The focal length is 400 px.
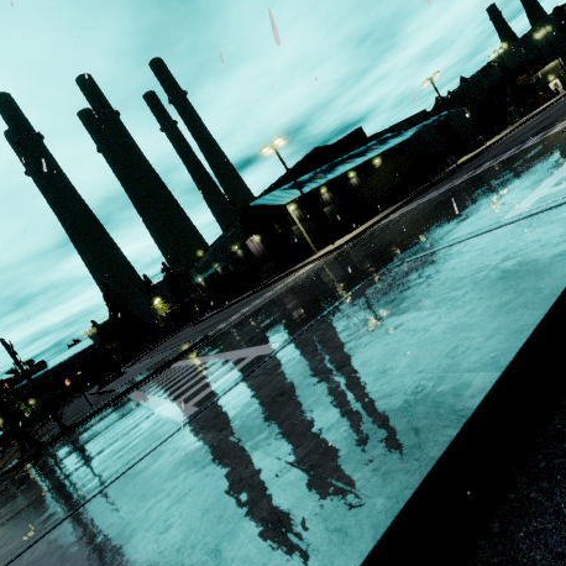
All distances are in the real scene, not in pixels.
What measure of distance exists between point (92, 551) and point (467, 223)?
9289 mm

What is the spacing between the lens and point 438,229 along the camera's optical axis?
11157 mm

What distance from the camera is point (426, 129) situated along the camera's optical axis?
31.7 m

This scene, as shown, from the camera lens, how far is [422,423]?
103 inches

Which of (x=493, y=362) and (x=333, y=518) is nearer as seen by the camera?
(x=333, y=518)

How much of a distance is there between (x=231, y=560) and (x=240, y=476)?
1017mm

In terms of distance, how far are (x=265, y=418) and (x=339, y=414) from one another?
131 centimetres

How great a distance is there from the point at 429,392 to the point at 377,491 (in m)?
0.91

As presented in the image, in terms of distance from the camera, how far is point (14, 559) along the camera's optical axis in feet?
17.4

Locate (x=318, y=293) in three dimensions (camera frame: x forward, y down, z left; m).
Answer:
(13.62, 0.35, -1.25)

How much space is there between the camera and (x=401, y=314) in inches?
198

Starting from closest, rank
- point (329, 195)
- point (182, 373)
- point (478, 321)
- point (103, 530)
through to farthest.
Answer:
1. point (478, 321)
2. point (103, 530)
3. point (182, 373)
4. point (329, 195)

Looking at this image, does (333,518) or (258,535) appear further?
(258,535)

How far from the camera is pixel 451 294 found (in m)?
4.55

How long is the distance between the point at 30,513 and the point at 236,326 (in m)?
12.0

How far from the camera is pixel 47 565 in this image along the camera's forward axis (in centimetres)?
444

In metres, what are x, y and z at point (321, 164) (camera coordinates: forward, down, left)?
(46.22, -13.99, -4.72)

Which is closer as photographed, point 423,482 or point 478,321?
point 423,482

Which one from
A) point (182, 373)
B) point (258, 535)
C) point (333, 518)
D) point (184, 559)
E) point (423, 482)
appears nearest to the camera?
point (423, 482)

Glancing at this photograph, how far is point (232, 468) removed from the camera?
3.80 metres

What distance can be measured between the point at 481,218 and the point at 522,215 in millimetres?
3370

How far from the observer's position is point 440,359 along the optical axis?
10.7 ft

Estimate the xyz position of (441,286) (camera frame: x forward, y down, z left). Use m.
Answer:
(5.09, 0.04, -2.10)
